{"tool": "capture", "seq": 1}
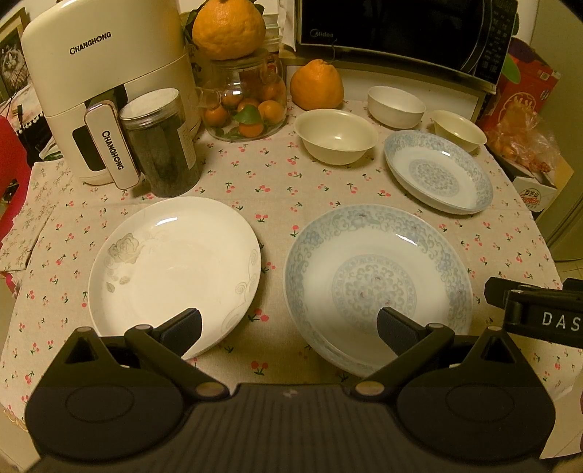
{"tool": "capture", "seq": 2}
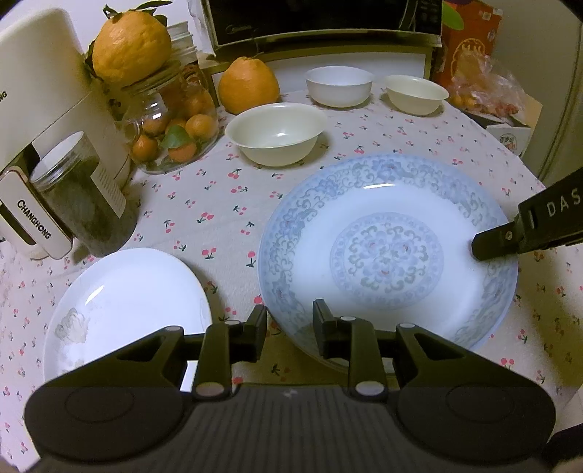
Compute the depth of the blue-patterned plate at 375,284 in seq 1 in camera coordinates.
Around 0.236 m.
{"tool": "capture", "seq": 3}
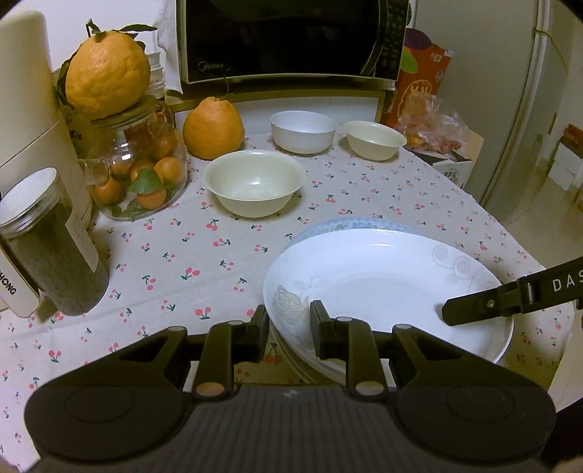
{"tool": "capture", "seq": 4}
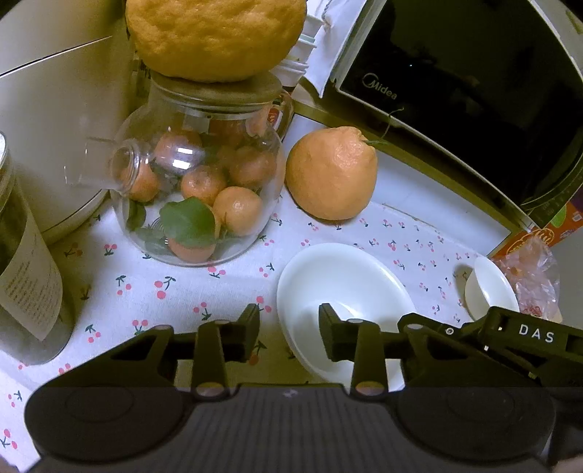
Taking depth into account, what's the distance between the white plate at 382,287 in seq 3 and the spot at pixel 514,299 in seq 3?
Roughly 0.104 m.
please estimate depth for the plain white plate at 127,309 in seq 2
Its depth is about 0.192 m.
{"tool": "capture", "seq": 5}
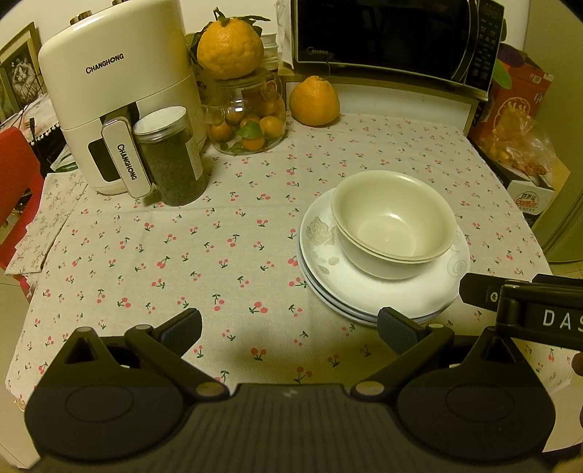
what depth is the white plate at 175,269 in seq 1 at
The camera is 0.244 m from the white plate at 175,269 in seq 1.
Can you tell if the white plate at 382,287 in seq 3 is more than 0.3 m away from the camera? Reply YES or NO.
NO.
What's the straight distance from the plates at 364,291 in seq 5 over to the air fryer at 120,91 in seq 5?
0.364 m or so.
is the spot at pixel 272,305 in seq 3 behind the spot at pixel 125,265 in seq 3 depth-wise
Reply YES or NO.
NO.
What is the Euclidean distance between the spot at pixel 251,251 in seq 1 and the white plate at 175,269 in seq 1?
About 0.080 m, straight-line.
